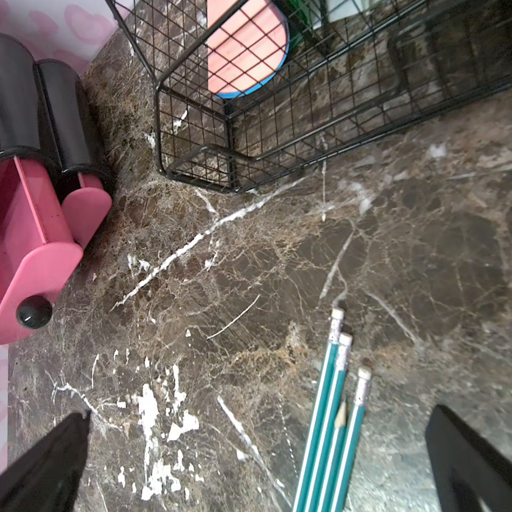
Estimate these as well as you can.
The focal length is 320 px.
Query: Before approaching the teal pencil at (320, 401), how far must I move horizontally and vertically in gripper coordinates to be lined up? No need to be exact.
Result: It's 44 mm to the right and 76 mm down in the gripper's frame.
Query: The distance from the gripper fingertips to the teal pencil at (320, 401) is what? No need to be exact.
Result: The gap is 115 mm.
